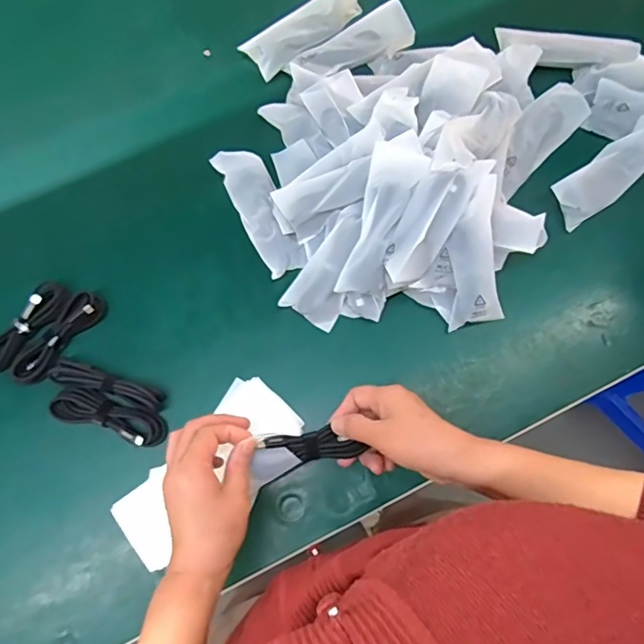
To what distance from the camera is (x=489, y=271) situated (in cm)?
52.5

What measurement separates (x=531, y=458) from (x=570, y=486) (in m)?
0.03

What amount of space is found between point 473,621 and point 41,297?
1.687ft

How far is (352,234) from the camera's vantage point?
53.3cm

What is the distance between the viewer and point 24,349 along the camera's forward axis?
54.7cm

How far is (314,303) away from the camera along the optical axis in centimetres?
54.5

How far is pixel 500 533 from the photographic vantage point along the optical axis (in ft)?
0.72

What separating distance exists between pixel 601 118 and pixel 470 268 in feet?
0.89

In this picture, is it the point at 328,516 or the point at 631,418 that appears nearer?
the point at 328,516

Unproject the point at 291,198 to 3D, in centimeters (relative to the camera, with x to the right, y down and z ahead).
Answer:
(-3.2, -12.9, 55.3)

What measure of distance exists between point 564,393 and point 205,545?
399 millimetres

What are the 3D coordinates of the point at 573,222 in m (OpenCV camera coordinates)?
(0.278, -0.109, 0.587)

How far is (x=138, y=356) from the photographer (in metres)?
0.56

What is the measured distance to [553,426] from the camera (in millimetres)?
1331

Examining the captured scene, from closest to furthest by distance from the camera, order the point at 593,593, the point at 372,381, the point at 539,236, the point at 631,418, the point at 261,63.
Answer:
1. the point at 593,593
2. the point at 539,236
3. the point at 372,381
4. the point at 261,63
5. the point at 631,418

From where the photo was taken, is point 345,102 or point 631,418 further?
point 631,418

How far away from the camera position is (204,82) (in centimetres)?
64.2

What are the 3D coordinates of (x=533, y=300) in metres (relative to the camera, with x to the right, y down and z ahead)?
(0.228, -0.023, 0.573)

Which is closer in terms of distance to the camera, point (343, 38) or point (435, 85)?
point (435, 85)

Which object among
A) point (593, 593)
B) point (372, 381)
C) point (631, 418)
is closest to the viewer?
point (593, 593)

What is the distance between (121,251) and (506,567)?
50.1 cm

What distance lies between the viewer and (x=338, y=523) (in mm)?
515

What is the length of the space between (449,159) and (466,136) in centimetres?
4.2
